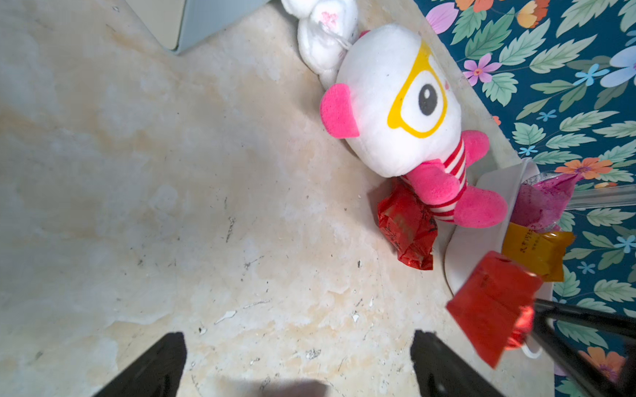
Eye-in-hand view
<question>How far does the spot at pixel (487, 274) sit from the orange-yellow tea bag seen at (537, 251)? In centimeters, please.</question>
<answer>15.6 centimetres</answer>
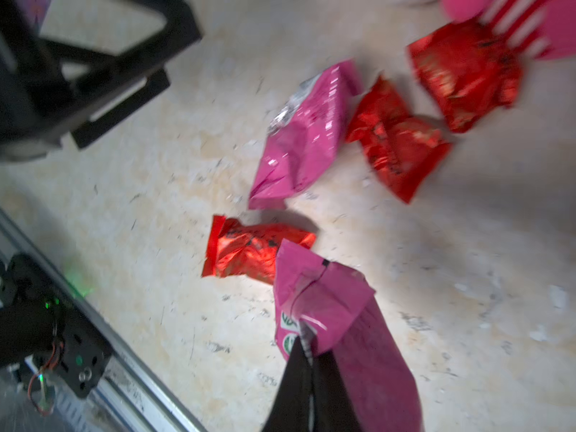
<question>How far does the spot at pixel (438, 38) sit from the pink tea bag seen at (325, 306)? In centimeters, please.</question>
<answer>19.5 centimetres</answer>
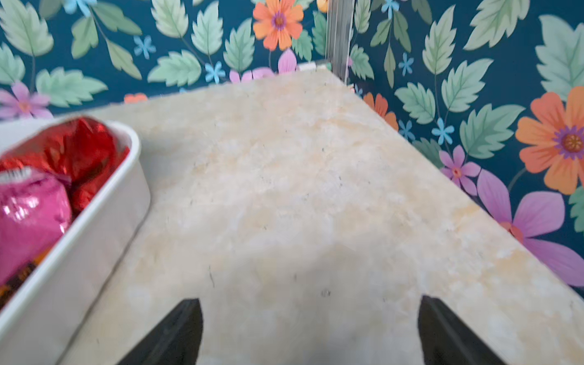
<question>How far does the box wall seen at (65, 279) sit from the spot at pixel (78, 193)? In centimeters, please.</question>
<answer>6.4 centimetres</answer>
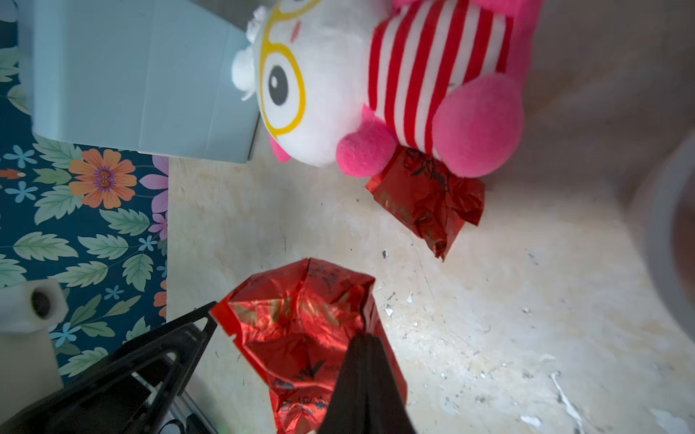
<question>How far does the spot at pixel (525, 408) sit from the held red tea bag seen at (301, 301)? In centimeters, please.</question>
<answer>16.4 centimetres</answer>
